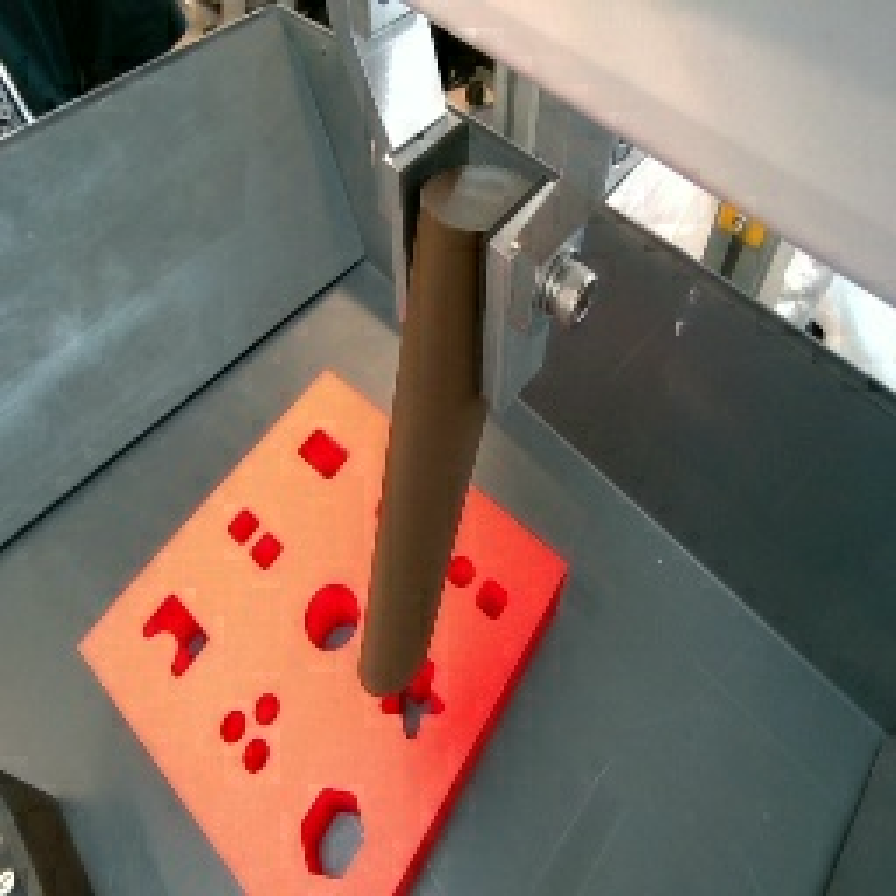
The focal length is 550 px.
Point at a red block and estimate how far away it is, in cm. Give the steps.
Position in the image: (243, 687)
Edge pixels: (175, 535), (463, 774)
Apparent size = sqrt((463 - 175)**2 + (774 - 535)**2) = 374 px
True size ~ 22.9 cm
Depth = focal length * true size / apparent size = 550 * 22.9 / 374 = 33.7 cm
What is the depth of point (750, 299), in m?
0.338
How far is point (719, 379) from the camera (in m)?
0.368
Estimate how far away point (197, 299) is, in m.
0.498
